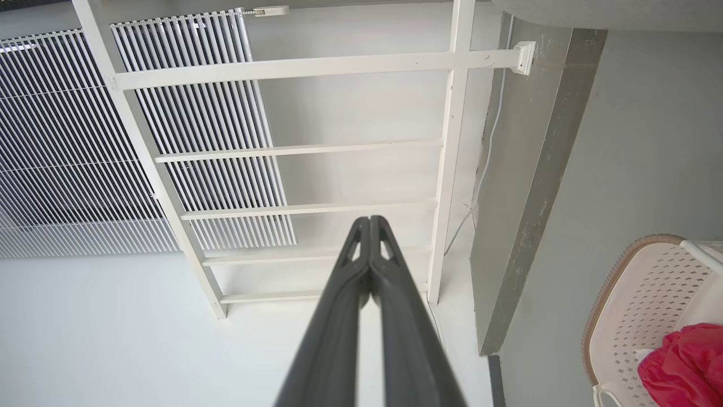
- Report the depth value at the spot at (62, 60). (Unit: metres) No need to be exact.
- 0.78 metres
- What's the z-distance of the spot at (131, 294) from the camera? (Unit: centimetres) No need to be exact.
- 113 centimetres
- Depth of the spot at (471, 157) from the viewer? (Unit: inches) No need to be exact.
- 41 inches
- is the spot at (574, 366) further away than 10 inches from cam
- yes
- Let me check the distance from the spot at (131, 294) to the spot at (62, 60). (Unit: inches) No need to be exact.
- 35 inches
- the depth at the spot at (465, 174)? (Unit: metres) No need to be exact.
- 1.07 metres
